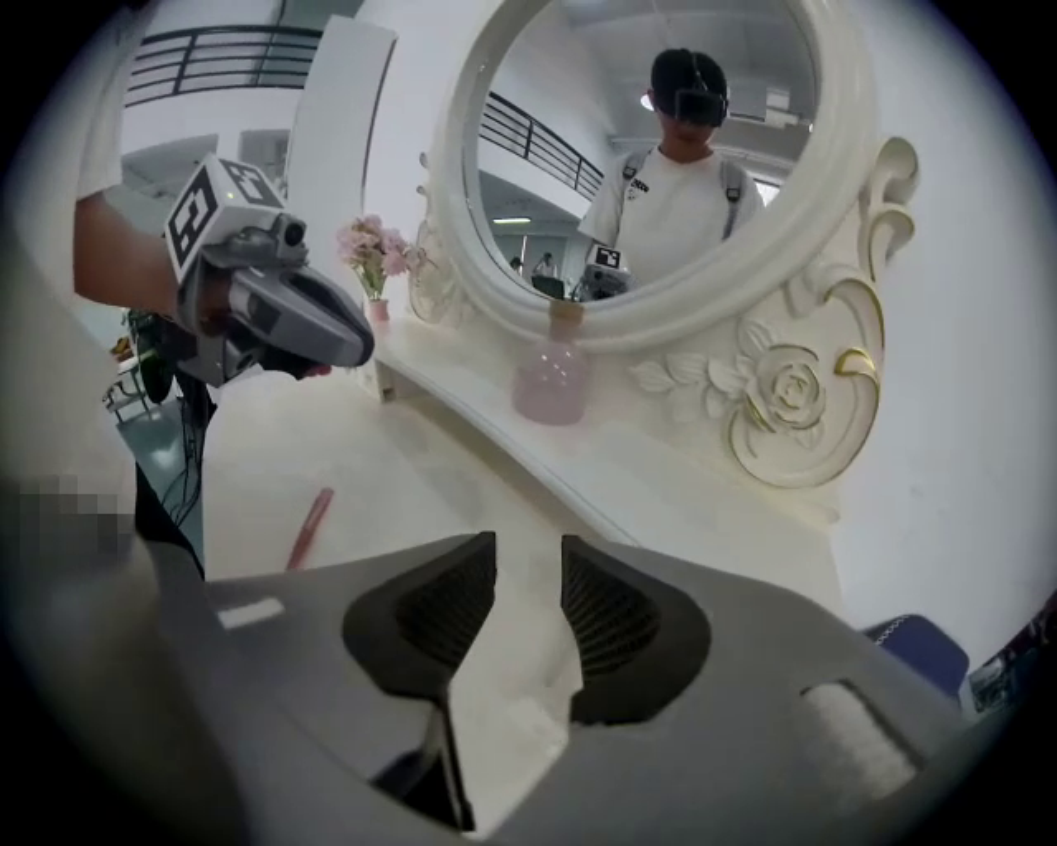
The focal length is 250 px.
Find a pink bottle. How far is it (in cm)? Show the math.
Position in the image: (552, 374)
Endpoints: (547, 424), (559, 301)
Size in pixels = sqrt((559 - 547)^2 + (424 - 301)^2) = 124 px
True size: about 10.8 cm
Depth = focal length * true size / size in pixels = 250 * 10.8 / 124 = 21.8 cm
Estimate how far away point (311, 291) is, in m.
0.147
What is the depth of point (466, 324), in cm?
36.2
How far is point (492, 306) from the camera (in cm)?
29.6
